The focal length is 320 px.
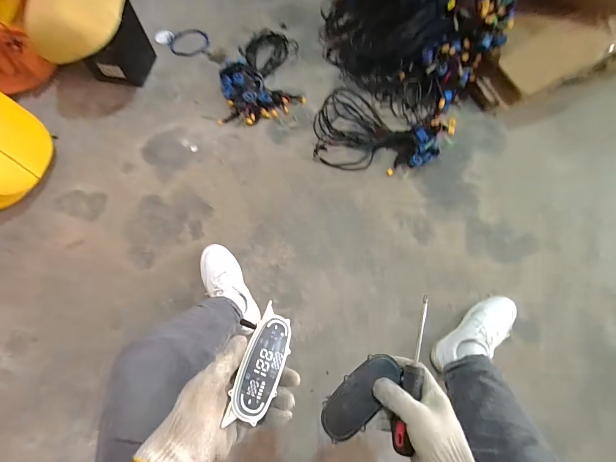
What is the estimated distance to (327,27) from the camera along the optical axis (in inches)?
46.95

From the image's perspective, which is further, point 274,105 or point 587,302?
point 274,105

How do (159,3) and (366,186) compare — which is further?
(159,3)

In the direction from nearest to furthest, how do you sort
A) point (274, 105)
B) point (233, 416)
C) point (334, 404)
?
1. point (233, 416)
2. point (334, 404)
3. point (274, 105)

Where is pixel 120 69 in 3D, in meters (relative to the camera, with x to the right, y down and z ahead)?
(-0.645, -0.554, 1.106)

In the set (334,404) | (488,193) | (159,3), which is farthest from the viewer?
(159,3)

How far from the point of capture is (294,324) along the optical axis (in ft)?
2.857

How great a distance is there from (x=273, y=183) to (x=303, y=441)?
0.698 metres

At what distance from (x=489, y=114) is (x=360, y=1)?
0.560 meters

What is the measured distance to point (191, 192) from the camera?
3.320 ft

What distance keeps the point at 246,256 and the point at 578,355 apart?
2.936ft

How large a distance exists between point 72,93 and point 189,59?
437 mm

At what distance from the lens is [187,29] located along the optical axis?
1.261m

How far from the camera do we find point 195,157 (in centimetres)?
106.6

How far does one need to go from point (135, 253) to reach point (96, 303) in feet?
0.544

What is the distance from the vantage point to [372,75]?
1.073 meters

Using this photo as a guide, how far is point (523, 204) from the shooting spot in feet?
3.044

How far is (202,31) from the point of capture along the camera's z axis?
49.62 inches

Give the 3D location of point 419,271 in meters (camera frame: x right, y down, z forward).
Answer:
(0.319, 0.116, 0.913)

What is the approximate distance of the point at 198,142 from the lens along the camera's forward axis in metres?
1.080

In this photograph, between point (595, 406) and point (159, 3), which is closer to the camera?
point (595, 406)

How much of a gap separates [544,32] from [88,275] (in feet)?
4.762

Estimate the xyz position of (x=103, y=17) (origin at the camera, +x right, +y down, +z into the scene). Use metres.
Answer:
(-0.573, -0.598, 0.906)
